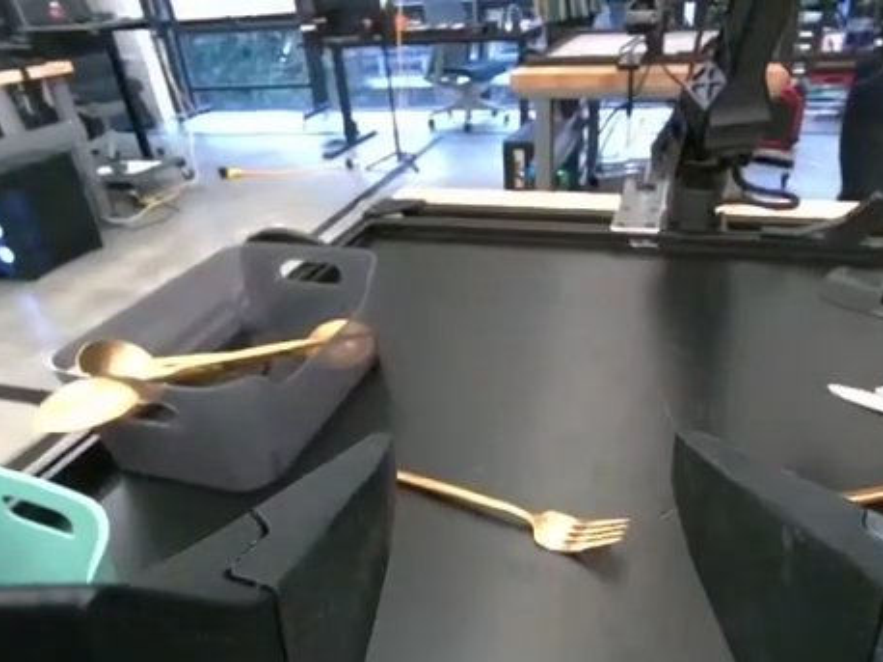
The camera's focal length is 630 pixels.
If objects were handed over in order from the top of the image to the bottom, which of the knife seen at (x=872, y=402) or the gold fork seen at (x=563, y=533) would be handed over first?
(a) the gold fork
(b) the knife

(b) the knife

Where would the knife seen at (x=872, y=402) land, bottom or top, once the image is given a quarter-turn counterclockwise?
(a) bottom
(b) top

(b) top

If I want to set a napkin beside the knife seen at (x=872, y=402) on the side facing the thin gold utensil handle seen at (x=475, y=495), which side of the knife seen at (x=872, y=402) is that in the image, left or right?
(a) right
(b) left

(b) left

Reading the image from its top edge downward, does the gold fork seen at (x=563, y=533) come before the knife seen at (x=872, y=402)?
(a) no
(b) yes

(a) no

